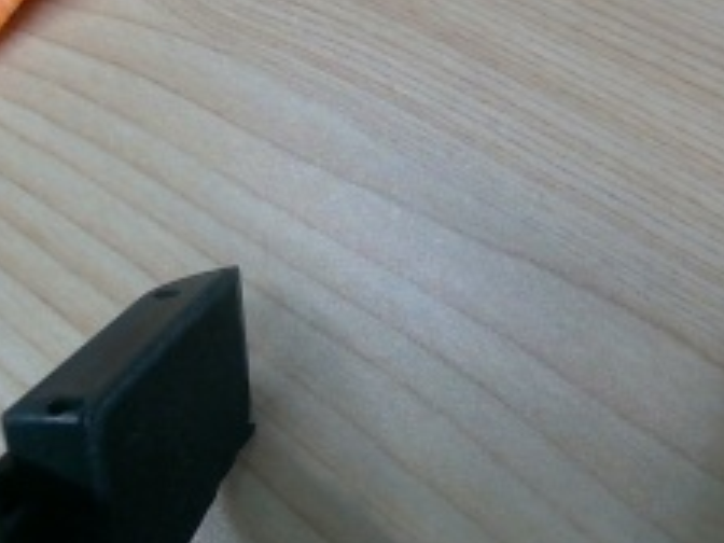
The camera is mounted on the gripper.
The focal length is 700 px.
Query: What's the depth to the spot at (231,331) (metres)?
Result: 0.089
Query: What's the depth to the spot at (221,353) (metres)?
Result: 0.086
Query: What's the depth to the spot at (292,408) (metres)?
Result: 0.105
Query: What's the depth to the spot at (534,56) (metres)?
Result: 0.132
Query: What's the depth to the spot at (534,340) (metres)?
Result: 0.105
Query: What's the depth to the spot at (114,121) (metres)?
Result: 0.136
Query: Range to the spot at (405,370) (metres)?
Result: 0.105
